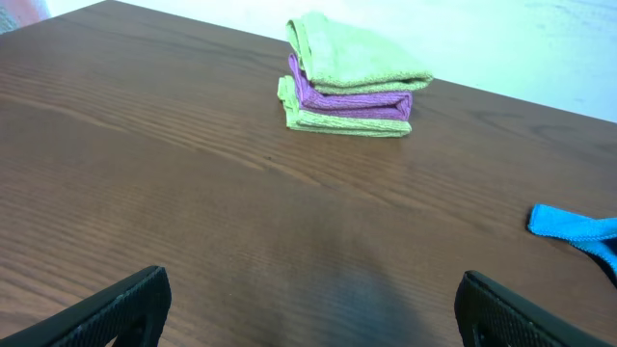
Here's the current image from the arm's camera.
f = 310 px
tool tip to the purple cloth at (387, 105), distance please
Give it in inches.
12.5 inches

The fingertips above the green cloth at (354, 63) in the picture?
no

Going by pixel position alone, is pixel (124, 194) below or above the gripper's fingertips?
above

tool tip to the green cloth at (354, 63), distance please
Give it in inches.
12.0 inches

